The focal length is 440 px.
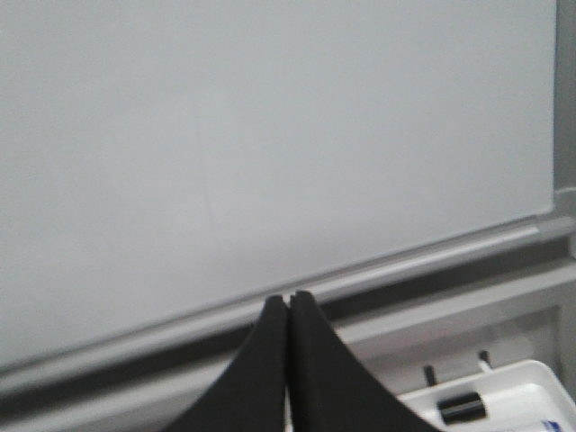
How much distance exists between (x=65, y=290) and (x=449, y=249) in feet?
0.778

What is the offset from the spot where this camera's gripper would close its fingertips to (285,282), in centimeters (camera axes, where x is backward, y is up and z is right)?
(-16.2, -1.6, -0.4)

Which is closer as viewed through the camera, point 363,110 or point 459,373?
point 363,110

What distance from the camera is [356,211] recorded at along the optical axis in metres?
0.263

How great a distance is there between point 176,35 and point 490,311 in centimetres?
26.6

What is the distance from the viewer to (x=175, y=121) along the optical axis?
0.223m

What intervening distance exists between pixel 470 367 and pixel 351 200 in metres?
0.180

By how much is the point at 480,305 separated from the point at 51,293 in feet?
0.909

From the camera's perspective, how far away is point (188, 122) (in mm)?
225

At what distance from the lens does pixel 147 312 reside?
277 mm

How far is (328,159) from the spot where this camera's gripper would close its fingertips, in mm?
142

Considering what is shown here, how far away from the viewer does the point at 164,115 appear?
0.725 ft

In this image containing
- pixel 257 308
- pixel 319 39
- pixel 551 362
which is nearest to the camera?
pixel 319 39

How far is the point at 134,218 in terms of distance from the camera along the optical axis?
24.6 centimetres

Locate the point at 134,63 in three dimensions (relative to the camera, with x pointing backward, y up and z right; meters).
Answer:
(-0.209, 0.068, -0.074)

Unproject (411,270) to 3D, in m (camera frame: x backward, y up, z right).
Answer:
(-0.285, -0.041, 0.078)

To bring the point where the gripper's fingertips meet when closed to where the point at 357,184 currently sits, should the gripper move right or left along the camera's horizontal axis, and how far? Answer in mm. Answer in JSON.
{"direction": "right", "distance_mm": 38}

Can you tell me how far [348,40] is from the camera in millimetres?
218

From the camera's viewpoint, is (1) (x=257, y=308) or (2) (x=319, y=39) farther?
(1) (x=257, y=308)

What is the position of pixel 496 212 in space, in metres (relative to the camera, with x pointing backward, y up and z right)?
(-0.273, -0.004, 0.126)

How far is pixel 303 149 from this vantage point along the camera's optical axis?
241mm

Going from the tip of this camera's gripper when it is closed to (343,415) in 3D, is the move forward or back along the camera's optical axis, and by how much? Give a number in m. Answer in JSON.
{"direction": "back", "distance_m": 0.053}

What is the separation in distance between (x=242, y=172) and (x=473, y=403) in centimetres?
23.6

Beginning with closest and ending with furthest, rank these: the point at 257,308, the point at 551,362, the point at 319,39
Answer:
the point at 319,39, the point at 257,308, the point at 551,362

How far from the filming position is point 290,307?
4.11 inches

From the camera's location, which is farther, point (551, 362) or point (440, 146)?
point (551, 362)

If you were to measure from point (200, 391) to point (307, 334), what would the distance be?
23.7cm
